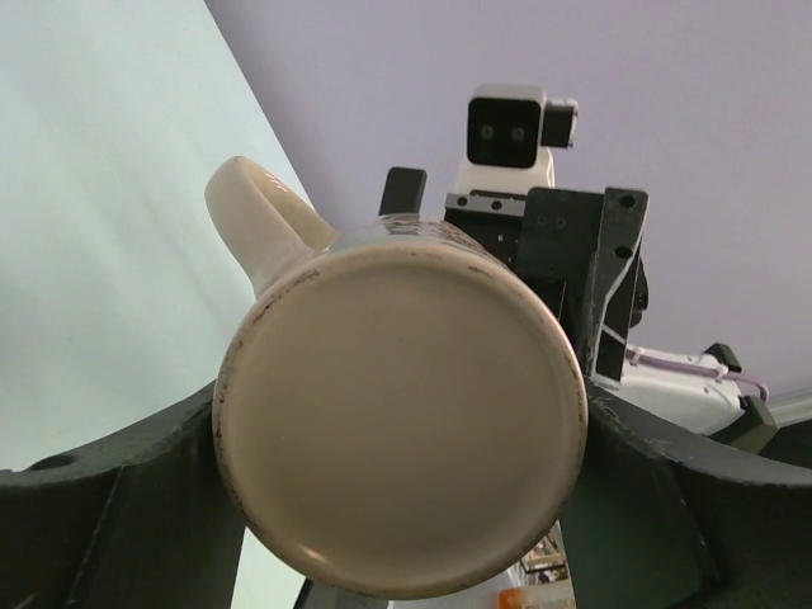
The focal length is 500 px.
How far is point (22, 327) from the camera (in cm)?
30.6
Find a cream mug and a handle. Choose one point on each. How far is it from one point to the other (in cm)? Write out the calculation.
Cream mug: at (401, 396), depth ≈ 9.7 cm
Handle: at (269, 229), depth ≈ 15.3 cm
Offset across the image ≈ 5.9 cm
Depth offset = 15.3 - 9.7 = 5.6 cm
Straight-line distance = √(offset across the image² + depth offset²) = √(5.9² + 5.6²) = 8.1 cm
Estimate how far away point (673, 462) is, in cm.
6.8
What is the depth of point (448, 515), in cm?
10.2
